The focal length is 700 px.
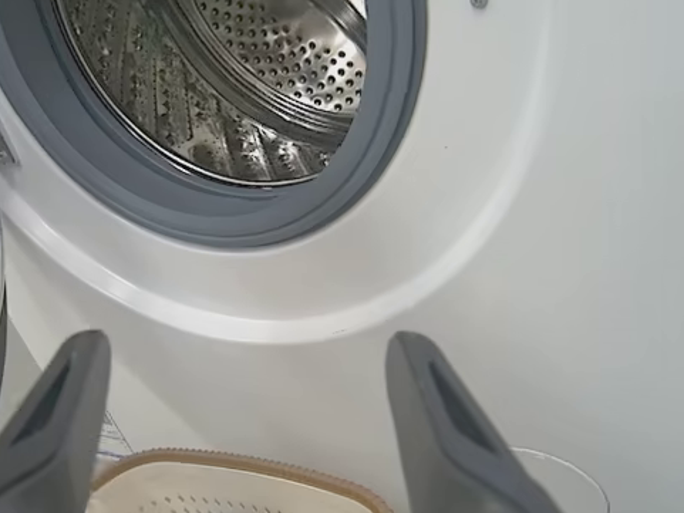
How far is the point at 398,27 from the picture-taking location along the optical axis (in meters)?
0.376

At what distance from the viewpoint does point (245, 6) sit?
72.7 cm

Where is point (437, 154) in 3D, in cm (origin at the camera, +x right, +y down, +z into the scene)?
(5.3, -5.9, 41.7)

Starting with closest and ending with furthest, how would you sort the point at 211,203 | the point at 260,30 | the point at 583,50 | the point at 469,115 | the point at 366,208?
the point at 583,50, the point at 469,115, the point at 366,208, the point at 211,203, the point at 260,30

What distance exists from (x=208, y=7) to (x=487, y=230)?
465mm

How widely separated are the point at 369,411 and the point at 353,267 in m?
0.121

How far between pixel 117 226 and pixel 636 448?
395 mm

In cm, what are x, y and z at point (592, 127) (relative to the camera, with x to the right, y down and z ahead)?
(11.9, -6.3, 36.2)

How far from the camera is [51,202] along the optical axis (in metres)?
0.552

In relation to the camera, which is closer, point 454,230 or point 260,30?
point 454,230

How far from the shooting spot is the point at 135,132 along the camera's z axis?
56.9cm

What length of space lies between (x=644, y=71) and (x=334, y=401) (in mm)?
321

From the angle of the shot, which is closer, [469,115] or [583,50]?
[583,50]

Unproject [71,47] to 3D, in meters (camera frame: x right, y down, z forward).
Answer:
(-0.216, -0.168, 0.530)

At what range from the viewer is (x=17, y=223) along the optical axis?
1.807 ft

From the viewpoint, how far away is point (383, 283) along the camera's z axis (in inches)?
19.08

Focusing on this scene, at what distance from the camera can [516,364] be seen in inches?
18.34

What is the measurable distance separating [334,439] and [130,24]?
0.466m

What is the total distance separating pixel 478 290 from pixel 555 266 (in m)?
0.048

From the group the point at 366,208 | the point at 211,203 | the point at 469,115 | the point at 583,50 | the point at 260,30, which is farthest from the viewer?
the point at 260,30

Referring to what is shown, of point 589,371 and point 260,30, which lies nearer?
point 589,371

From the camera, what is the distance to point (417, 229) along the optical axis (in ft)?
1.479

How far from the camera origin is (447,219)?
439mm
